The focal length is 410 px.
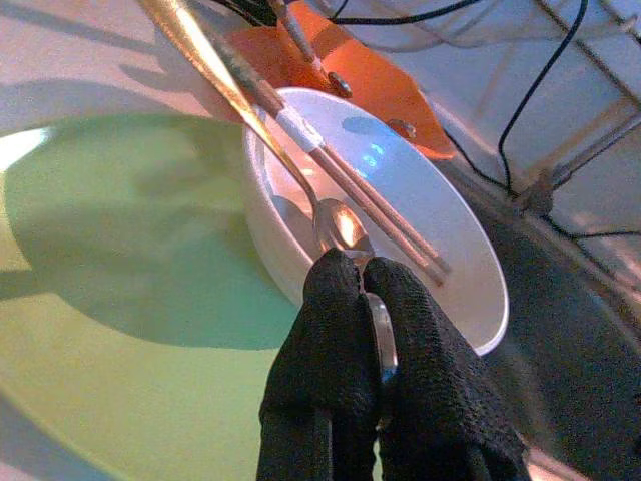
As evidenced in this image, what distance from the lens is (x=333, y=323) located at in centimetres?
6.8

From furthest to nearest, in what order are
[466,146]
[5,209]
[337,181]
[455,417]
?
1. [466,146]
2. [337,181]
3. [5,209]
4. [455,417]

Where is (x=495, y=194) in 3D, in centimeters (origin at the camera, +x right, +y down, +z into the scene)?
(25.0, -7.1, 58.8)

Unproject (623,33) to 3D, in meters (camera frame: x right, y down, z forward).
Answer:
(0.338, -0.238, 0.455)

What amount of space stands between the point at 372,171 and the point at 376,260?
15.9 cm

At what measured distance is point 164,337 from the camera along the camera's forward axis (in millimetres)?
157

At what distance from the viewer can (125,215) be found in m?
0.181

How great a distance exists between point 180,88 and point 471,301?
236 mm

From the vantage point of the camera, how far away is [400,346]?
0.217ft

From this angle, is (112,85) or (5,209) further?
(112,85)

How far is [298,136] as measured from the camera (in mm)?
179

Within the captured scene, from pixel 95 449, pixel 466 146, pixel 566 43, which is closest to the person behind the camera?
pixel 95 449

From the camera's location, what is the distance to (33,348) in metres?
0.125

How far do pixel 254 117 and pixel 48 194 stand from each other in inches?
3.47

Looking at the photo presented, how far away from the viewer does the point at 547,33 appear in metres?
0.472

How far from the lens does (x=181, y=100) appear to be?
0.899 ft

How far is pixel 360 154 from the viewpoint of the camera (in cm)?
23.8

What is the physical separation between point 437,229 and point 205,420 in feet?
0.523

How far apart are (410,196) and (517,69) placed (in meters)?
0.375

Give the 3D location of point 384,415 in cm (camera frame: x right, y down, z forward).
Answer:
(0.9, 2.6, 6.2)

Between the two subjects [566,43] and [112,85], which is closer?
[112,85]

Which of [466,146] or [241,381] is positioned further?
[466,146]
